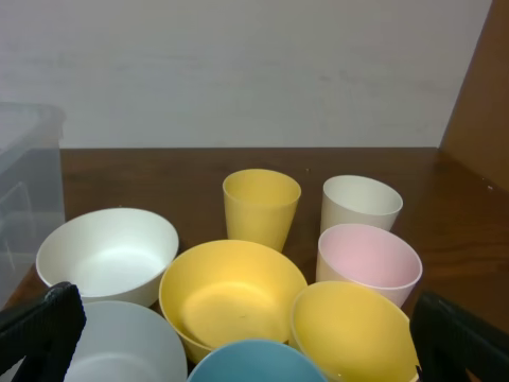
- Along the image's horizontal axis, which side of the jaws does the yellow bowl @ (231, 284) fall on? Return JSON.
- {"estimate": "left"}
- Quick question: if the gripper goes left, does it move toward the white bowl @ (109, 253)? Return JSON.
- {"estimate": true}
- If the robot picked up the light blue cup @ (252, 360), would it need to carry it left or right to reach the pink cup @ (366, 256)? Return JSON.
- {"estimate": "right"}
